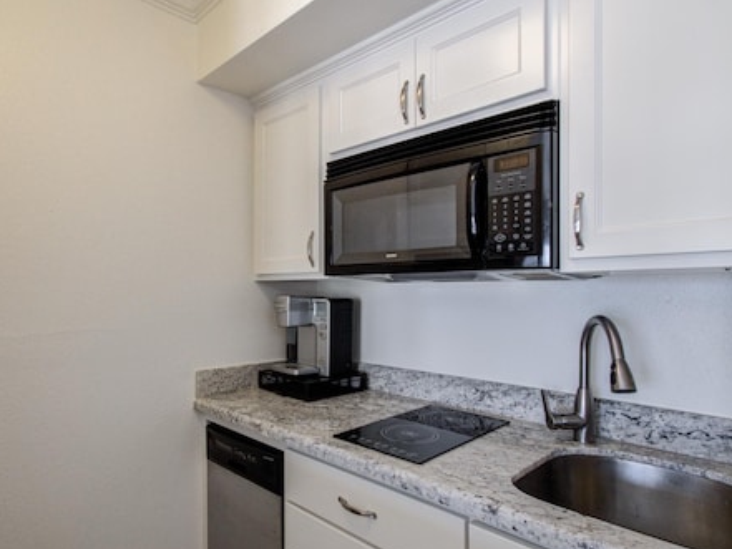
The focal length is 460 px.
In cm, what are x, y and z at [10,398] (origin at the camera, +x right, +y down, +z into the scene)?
(-113, 40, 133)

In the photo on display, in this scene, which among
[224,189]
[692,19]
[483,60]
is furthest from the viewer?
[224,189]

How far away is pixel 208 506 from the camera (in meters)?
1.79

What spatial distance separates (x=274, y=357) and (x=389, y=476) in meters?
1.08

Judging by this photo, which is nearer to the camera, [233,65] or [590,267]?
[590,267]

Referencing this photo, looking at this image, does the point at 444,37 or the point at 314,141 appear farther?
the point at 314,141

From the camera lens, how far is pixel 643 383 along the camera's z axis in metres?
1.39

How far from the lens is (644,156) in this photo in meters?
1.12

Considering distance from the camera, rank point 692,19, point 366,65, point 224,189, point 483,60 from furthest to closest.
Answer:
point 224,189
point 366,65
point 483,60
point 692,19

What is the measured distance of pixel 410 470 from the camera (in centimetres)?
114

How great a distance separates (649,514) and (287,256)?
1.42 metres

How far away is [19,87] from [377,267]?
130 cm

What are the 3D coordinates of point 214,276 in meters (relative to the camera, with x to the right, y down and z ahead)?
(-0.65, 0.01, 1.90)

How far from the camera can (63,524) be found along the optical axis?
1.42m

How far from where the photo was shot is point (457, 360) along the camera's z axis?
179cm

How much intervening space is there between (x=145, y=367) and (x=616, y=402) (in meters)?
1.59

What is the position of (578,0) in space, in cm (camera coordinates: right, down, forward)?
(51, -66, 121)

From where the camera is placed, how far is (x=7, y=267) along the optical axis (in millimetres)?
1334

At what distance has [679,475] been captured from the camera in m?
1.23

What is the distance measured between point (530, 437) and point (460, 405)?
344 mm

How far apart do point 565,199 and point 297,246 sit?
1.01 m

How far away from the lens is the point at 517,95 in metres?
1.28

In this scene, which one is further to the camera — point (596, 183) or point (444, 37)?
point (444, 37)
